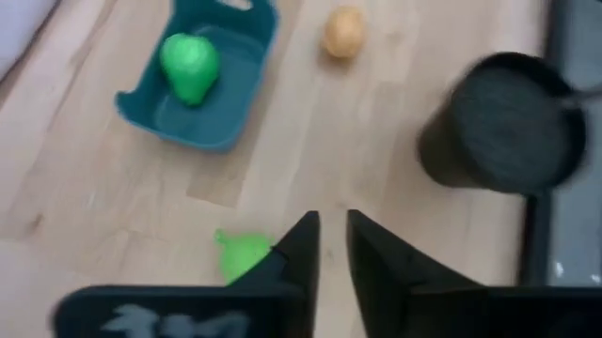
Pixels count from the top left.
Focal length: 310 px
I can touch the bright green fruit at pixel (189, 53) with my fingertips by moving 110 mm left, 58 mm up and 190 mm forward.
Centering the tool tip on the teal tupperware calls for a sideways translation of 106 mm left.
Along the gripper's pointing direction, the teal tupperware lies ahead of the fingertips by 201 mm.
